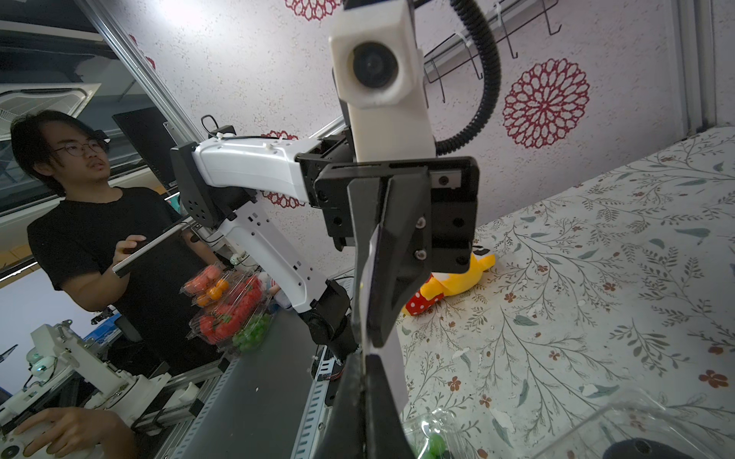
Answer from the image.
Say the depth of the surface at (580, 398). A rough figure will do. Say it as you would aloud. eleven inches
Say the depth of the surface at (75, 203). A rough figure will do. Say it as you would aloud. thirty-one inches
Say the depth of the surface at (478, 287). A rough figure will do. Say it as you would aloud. nineteen inches
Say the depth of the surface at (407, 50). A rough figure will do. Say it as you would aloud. four inches
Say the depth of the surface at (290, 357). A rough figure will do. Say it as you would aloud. twenty-five inches
